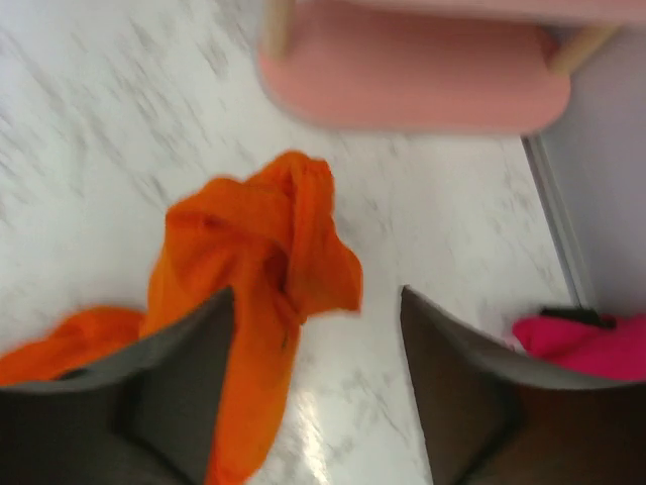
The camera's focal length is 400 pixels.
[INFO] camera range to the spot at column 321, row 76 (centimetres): 44
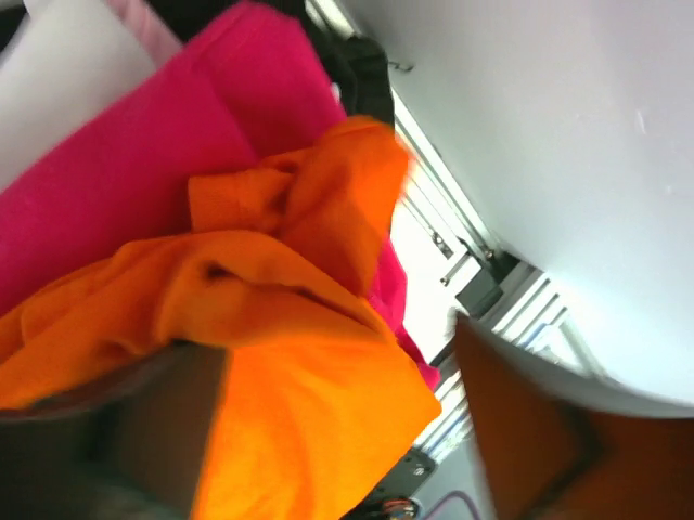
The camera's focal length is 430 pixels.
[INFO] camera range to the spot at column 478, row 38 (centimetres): 19
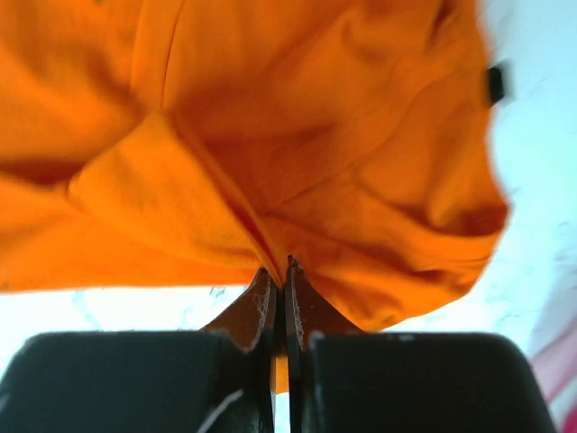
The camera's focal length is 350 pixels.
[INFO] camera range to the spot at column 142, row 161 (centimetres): 18
